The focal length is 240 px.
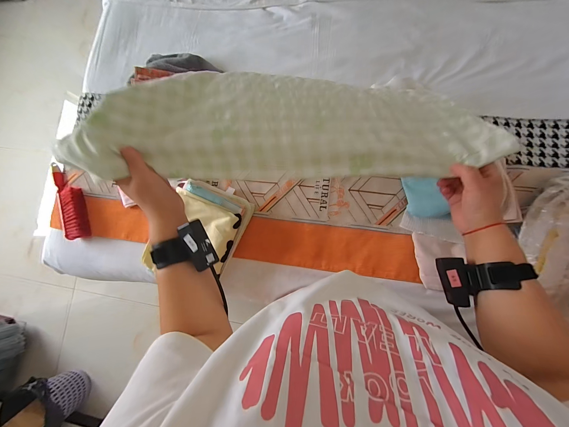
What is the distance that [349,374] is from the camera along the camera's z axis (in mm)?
184

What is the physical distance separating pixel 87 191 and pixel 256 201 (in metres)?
0.583

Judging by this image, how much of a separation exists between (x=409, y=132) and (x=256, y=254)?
502 mm

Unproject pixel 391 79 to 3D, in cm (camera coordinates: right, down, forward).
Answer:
(31.5, -39.3, 71.2)

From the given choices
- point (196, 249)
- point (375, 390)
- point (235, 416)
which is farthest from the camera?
point (196, 249)

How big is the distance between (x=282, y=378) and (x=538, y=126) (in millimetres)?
897

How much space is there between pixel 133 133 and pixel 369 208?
1.948 ft

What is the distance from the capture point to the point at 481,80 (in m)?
0.664

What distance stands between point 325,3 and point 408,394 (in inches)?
39.77

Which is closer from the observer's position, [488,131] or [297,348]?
[297,348]

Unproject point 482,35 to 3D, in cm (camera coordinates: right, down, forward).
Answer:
(56.2, -50.4, 68.5)

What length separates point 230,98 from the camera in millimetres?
415

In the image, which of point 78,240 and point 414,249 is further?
point 78,240

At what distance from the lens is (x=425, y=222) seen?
0.666 meters

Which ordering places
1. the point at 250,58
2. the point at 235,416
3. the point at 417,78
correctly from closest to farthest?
the point at 235,416 → the point at 417,78 → the point at 250,58

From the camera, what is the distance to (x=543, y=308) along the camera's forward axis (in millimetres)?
281

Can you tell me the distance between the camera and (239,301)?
27.33 inches

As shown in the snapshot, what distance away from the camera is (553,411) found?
6.39 inches

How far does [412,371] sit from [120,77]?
1.158 meters

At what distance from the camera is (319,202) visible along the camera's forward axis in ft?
2.381

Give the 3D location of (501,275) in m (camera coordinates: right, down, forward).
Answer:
(0.286, 0.082, 0.319)

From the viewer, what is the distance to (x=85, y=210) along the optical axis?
2.626 ft

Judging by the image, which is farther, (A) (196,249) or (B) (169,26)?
(B) (169,26)
